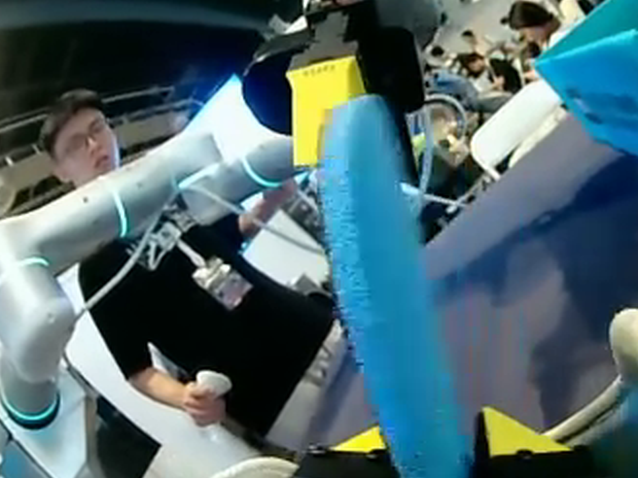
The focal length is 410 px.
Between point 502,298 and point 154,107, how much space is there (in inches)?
275.48

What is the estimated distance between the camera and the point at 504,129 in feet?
4.52

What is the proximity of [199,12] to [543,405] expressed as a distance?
6.71 meters

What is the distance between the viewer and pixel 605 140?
409mm

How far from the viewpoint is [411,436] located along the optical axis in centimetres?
7.4

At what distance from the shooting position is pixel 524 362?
284mm

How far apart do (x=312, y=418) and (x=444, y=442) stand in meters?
0.67

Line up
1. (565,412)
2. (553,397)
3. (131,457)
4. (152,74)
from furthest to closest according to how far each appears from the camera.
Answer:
(152,74) > (131,457) > (553,397) > (565,412)

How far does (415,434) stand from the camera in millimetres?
74

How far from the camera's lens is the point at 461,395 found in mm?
330

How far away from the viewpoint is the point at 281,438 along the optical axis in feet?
2.58

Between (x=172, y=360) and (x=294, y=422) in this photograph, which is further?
(x=172, y=360)

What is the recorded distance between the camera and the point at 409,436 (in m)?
0.07

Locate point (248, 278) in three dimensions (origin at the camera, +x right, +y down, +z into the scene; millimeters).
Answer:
(-181, 96, 1018)

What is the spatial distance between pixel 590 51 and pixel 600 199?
0.590 feet

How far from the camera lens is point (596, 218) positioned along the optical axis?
1.089 ft

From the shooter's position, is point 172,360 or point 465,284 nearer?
point 465,284

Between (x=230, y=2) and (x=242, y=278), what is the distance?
6.33 m

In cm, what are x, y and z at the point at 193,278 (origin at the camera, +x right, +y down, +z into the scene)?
(-31.0, 9.0, 96.1)

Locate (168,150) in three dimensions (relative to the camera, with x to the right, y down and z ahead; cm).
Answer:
(-28.0, -15.5, 69.5)

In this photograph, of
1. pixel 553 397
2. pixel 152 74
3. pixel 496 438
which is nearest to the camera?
pixel 496 438

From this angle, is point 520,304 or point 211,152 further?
point 211,152

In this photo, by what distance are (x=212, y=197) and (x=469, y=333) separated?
1.594 feet
